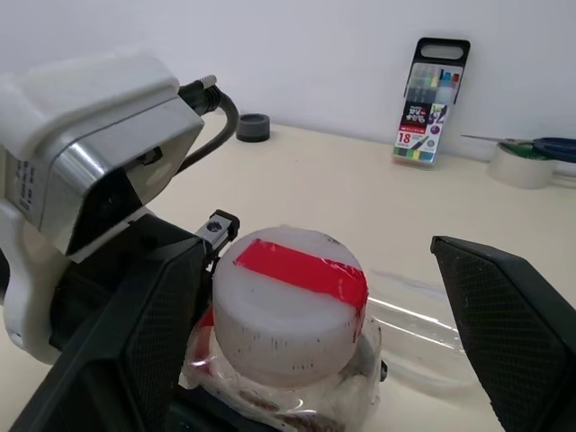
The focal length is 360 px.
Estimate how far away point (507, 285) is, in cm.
7.0
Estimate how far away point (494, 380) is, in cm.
7.3
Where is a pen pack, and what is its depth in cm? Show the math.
Position in the image: (438, 62)
Edge pixels: (413, 161), (445, 38)
Apparent size = sqrt((445 - 413)^2 + (161 - 38)^2) = 127 px
Physical size ≈ 20.3 cm
Depth = focal length * physical size / apparent size = 360 * 20.3 / 127 = 57.5 cm
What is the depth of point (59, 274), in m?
0.115
